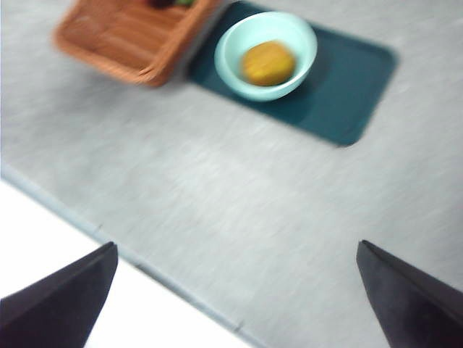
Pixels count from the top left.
Measured from the fingertips, the mint-green bowl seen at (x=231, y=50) is 36.6cm away.
Measured in the wrist cam image, the plate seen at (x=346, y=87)'s vertical distance from the end effector's aim line is 2.1cm up.
For a straight-on approach to the orange-brown fruit, shift the end effector 3.9cm right and 5.2cm up.
For the fingertips to be even with the plate, the arm must advance 34.4cm.
